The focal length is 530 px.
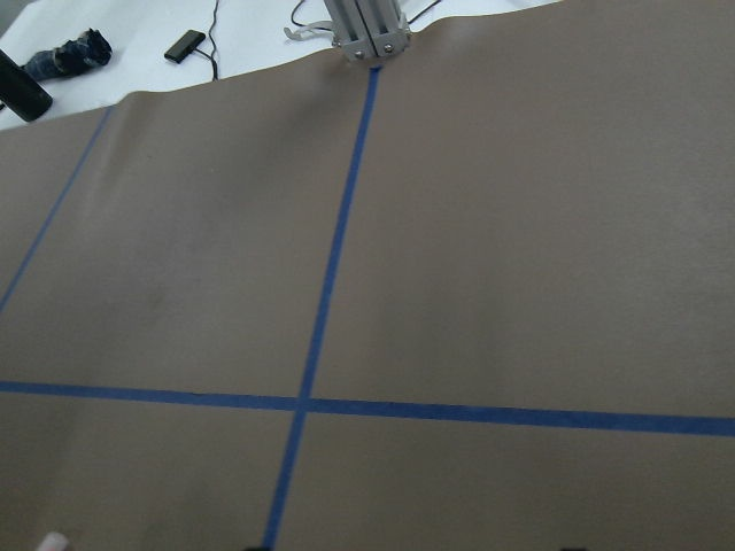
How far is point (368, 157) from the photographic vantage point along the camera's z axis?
50.7 centimetres

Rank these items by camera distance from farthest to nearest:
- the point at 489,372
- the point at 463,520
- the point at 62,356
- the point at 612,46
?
the point at 62,356 → the point at 612,46 → the point at 489,372 → the point at 463,520

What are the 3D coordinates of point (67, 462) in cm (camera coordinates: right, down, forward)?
(-25.7, 16.1, 45.1)

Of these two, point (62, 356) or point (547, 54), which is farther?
point (62, 356)

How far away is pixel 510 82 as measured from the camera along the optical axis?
48.8 cm

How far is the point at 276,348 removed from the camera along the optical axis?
0.43 m

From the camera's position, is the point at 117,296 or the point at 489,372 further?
the point at 117,296

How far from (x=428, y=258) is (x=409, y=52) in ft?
0.87

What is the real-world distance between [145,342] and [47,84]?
78.8 cm

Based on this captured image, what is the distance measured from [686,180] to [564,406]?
18.6 cm

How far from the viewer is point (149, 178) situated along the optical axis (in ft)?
2.08

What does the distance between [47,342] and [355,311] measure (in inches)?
13.61

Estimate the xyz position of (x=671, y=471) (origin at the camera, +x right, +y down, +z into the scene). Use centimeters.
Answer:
(16.5, 10.7, 28.6)

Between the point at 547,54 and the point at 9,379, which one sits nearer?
the point at 547,54

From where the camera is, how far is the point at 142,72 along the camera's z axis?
2.885ft

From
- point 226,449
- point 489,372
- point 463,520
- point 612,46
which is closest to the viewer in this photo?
point 463,520

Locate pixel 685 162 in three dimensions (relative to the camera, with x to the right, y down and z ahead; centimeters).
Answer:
(22.7, -8.0, 37.9)

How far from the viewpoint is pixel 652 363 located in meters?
0.32

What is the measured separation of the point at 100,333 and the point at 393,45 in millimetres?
412

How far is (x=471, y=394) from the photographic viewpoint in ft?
1.15

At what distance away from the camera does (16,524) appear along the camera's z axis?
0.44 m

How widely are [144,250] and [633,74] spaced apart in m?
0.50

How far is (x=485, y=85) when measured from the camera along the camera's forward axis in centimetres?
49.8
